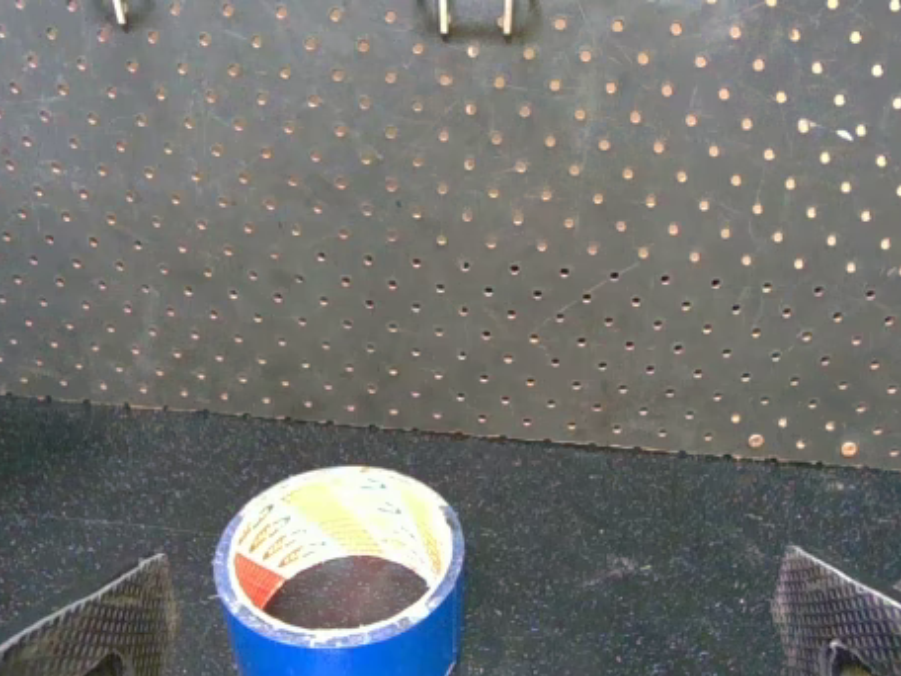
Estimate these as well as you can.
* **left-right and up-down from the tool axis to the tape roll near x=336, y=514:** 6.3 centimeters to the left, 11.5 centimeters down
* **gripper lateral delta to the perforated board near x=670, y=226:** 9.0 centimeters to the right
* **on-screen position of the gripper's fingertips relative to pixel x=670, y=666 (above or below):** above
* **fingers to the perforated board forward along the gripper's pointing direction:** 23.7 centimeters
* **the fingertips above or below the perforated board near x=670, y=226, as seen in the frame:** below
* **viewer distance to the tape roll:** 27.6 centimeters
